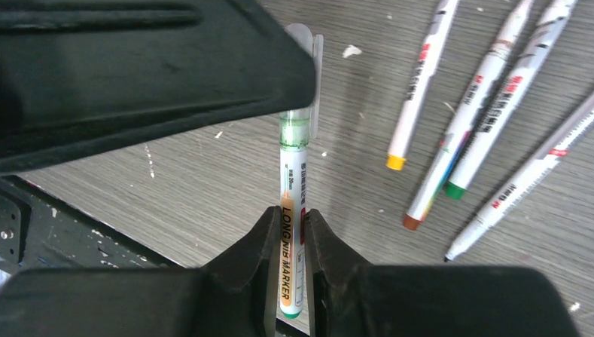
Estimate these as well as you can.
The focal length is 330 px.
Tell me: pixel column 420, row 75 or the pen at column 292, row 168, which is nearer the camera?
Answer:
the pen at column 292, row 168
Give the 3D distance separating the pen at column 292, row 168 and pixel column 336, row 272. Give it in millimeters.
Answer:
59 mm
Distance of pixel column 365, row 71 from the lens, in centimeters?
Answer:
18.9 cm
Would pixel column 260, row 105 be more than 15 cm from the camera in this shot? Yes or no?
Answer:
no
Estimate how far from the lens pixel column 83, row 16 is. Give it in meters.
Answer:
0.063 m
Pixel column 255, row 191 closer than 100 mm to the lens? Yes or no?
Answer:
no
